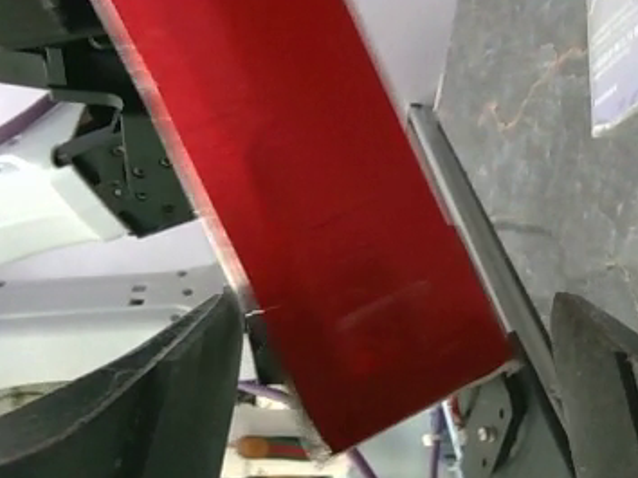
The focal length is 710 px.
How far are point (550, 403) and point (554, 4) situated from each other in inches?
8.73

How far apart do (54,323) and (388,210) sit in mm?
354

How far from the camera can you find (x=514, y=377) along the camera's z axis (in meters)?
0.394

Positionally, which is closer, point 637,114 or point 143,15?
point 143,15

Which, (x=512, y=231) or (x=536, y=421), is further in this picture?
(x=512, y=231)

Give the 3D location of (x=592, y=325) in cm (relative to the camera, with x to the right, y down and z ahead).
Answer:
(4.6, 1.5, 11.5)

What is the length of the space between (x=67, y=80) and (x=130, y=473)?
0.249 meters

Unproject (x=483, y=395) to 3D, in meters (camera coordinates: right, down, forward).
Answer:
(0.100, 0.095, 0.420)

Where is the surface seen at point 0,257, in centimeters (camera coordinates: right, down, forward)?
(-16.0, 0.9, 38.0)

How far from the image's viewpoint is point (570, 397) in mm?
126

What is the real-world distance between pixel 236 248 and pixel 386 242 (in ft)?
0.079

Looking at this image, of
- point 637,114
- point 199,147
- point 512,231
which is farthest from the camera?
point 512,231

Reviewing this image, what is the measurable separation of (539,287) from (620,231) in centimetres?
8.8

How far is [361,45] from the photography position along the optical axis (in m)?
0.118

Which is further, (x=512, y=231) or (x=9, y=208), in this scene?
(x=512, y=231)

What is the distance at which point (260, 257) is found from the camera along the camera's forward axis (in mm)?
113

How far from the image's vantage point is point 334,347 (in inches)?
4.49

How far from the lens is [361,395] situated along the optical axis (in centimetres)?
11.5

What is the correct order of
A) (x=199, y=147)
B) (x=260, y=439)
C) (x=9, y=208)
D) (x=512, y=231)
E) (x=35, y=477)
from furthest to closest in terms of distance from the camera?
(x=260, y=439) > (x=512, y=231) > (x=9, y=208) > (x=199, y=147) > (x=35, y=477)

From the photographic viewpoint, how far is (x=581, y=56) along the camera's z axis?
13.56 inches

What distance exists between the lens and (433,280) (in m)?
0.117

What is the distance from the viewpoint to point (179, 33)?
0.113m

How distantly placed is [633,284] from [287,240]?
22.0cm
